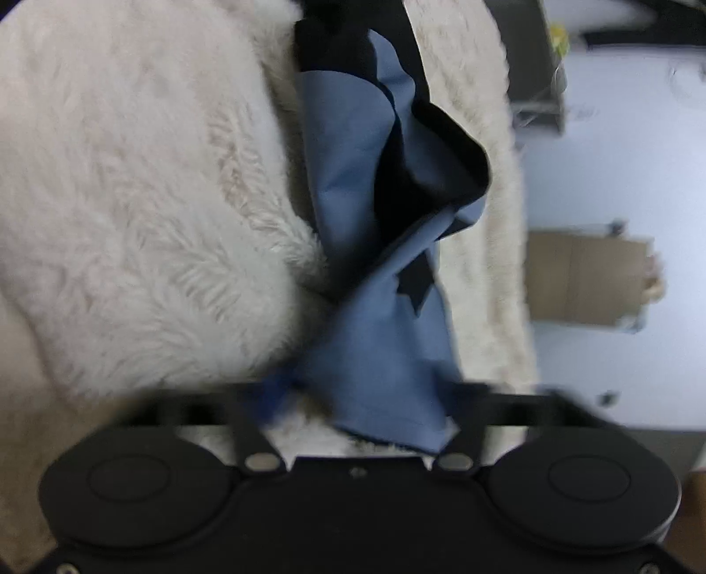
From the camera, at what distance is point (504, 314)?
2.109 ft

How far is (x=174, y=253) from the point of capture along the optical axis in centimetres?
10.4

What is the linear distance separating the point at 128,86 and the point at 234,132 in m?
0.053

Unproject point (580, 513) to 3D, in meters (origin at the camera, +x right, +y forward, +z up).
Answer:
(0.036, 0.034, -0.036)

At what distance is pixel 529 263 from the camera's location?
3.773 feet

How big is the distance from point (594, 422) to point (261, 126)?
16.8 centimetres

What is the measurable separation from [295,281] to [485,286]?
0.500 metres

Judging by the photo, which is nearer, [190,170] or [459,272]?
[190,170]

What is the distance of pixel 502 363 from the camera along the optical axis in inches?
25.01

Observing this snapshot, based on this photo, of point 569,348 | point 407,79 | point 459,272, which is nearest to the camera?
point 407,79

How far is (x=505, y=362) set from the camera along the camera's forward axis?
0.645 meters

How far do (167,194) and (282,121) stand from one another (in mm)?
73

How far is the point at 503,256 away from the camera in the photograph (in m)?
0.586

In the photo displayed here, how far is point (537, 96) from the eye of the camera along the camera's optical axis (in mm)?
1020

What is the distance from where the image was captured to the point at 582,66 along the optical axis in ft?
3.420

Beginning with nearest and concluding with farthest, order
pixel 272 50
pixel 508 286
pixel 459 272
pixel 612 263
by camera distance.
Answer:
pixel 272 50
pixel 459 272
pixel 508 286
pixel 612 263

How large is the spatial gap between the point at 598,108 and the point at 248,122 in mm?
1763

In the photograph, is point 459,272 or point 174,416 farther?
point 459,272

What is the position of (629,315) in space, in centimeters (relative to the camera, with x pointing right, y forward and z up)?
(105.2, 93.3, -9.2)

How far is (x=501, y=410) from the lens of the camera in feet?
0.239

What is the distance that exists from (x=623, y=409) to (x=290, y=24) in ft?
6.803

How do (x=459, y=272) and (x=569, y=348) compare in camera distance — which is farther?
(x=569, y=348)

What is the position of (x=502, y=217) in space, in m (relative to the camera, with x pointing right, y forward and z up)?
(0.269, 0.555, 0.138)
